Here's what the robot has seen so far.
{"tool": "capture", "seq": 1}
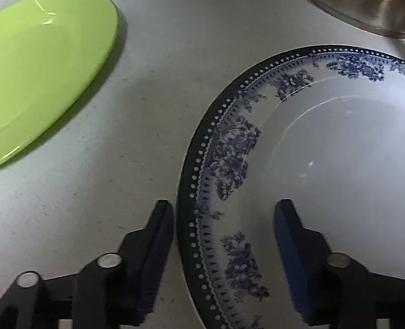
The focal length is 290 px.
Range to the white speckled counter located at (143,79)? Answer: 18.0 centimeters
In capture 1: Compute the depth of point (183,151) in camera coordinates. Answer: 15.0 centimeters
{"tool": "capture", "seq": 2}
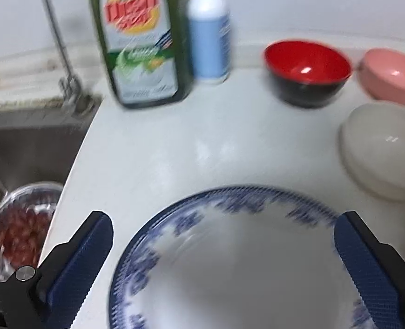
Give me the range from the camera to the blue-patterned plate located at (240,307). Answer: 21.0 centimeters
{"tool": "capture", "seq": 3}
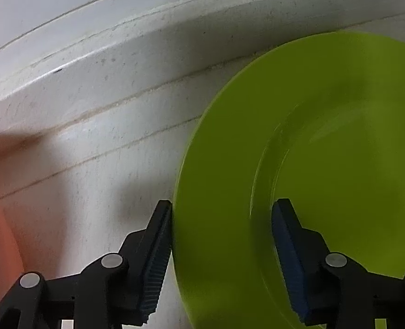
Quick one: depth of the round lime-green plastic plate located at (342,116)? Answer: 13.6 centimeters
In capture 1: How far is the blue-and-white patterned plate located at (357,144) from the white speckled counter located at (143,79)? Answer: 13.9 centimeters
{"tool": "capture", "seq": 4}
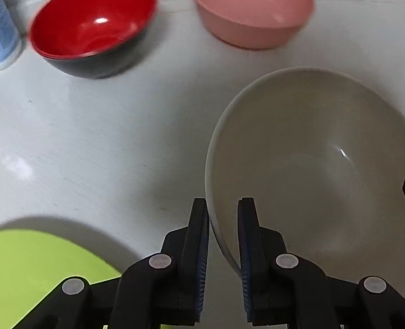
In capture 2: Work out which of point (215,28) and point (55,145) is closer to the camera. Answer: point (215,28)
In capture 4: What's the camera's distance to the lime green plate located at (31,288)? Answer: 16.9 centimeters
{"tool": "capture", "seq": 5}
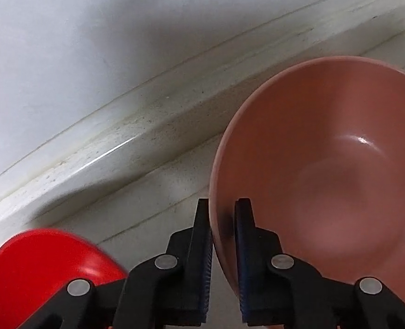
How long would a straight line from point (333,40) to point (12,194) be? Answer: 23.3 centimeters
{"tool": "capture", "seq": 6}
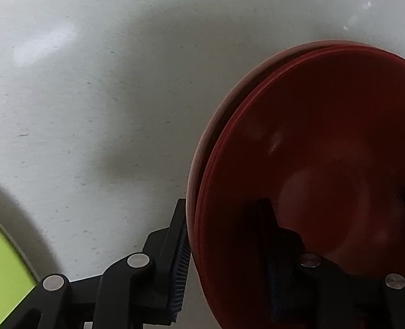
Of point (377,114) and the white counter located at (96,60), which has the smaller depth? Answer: point (377,114)
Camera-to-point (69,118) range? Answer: 17.7 centimeters
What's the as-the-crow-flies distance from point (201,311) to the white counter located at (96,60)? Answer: 18.2 centimeters
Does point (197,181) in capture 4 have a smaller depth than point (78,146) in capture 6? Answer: no
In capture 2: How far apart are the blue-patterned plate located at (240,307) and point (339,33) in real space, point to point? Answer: 43.3 centimeters
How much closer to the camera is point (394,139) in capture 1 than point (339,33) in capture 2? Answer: 26.0 centimeters
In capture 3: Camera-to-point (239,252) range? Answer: 10.9 centimeters
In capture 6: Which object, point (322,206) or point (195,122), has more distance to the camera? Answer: point (195,122)
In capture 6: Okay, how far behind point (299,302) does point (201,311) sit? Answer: 9.0 centimeters
